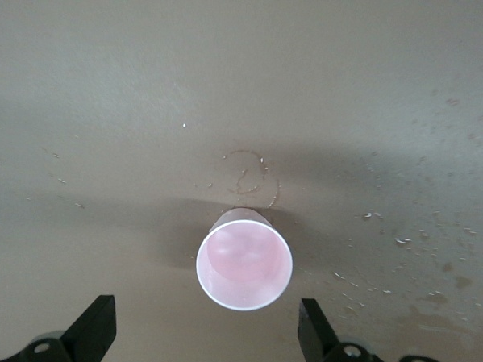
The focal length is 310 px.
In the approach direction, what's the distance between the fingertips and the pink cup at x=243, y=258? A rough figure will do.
17 centimeters
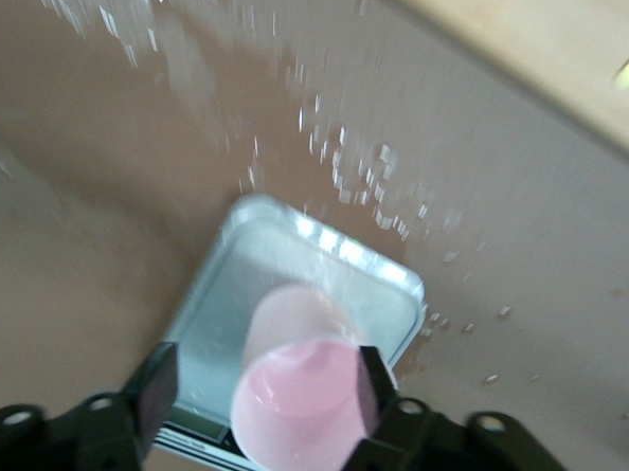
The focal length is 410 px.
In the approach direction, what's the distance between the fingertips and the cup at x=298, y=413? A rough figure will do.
5 centimeters
